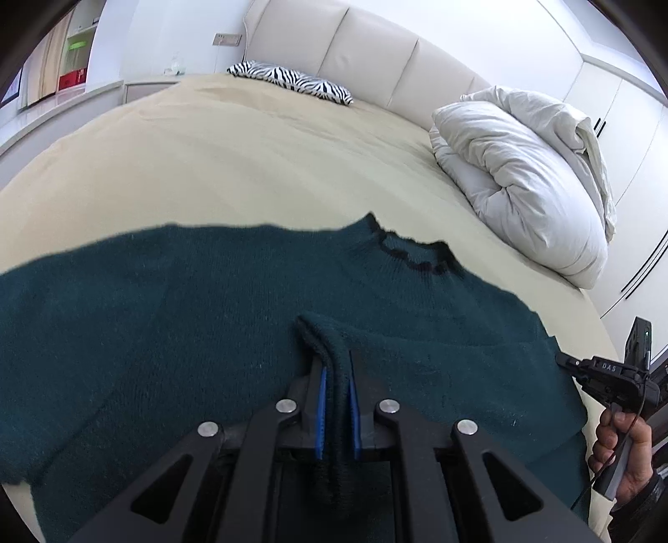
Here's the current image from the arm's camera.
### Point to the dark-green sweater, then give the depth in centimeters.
(208,317), 11.8 cm

